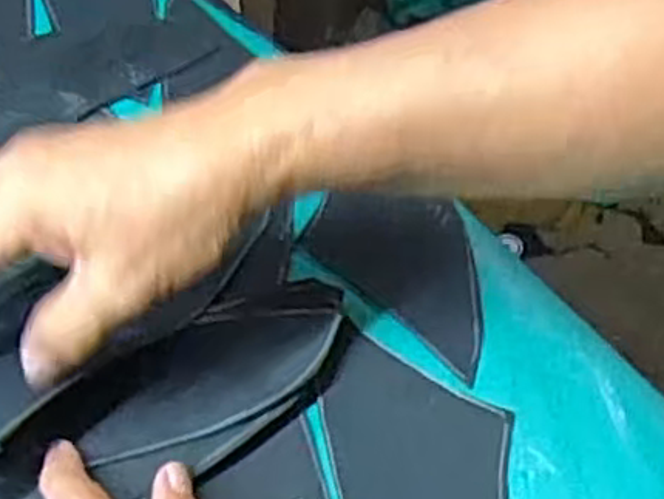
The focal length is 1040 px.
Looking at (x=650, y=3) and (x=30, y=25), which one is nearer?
(x=650, y=3)

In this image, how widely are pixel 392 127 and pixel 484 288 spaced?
14.3 cm

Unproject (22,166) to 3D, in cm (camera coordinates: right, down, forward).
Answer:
(-10.2, -2.7, 34.5)

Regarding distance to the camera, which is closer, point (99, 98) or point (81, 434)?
point (81, 434)

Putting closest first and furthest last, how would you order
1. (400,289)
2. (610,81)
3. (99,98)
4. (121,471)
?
1. (610,81)
2. (121,471)
3. (400,289)
4. (99,98)

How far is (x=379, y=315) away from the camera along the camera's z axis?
444 millimetres

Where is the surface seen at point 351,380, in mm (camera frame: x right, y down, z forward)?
(8, 55, 426)

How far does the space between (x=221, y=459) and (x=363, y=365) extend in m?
0.073

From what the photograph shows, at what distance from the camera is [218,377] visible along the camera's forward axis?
16.64 inches

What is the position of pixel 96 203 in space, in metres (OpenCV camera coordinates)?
(-0.076, -0.015, 0.338)

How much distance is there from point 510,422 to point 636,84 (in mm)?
148

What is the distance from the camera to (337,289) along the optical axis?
0.445 metres

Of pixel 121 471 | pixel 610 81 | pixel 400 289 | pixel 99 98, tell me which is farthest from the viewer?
pixel 99 98

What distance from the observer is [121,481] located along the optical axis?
396 millimetres

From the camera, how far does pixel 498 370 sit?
43.3 cm

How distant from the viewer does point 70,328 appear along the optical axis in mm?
357

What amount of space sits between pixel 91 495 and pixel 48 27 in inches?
10.86

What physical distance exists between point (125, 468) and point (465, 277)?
0.170 m

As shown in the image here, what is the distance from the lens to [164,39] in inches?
21.33

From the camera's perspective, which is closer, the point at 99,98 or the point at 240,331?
the point at 240,331

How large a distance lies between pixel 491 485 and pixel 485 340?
0.067 m

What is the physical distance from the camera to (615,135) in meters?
0.343

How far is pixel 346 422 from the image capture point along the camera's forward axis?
417 millimetres
